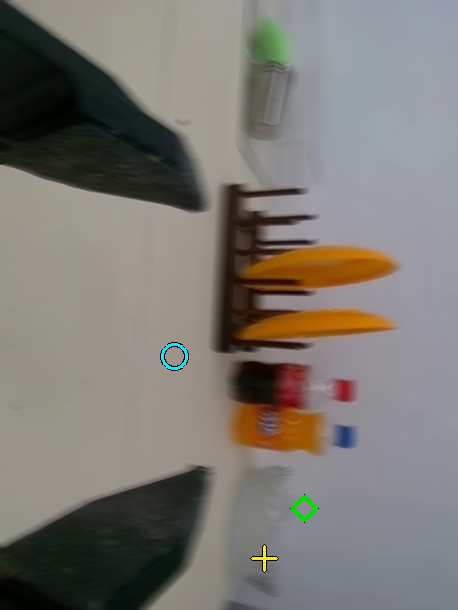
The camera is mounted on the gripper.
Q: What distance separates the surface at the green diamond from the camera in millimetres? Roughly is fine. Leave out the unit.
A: 610
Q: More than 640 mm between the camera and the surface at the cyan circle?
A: No
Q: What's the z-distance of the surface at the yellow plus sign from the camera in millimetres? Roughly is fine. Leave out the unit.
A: 480
